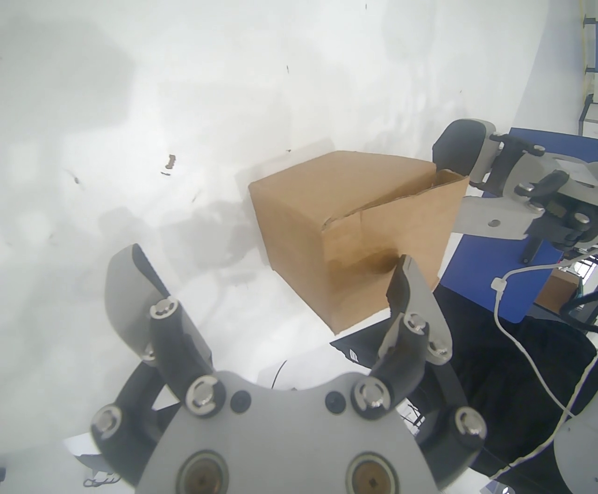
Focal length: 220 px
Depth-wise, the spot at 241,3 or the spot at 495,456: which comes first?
The nearer one is the spot at 241,3.
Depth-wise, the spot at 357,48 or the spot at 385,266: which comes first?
The nearer one is the spot at 385,266.
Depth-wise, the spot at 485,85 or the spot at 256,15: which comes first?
The nearer one is the spot at 256,15.
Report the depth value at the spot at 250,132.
Approximately 5.3 inches.
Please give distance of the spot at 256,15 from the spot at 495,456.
Close to 33.8 inches.
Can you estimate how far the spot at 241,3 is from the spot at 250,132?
Approximately 2.4 inches.
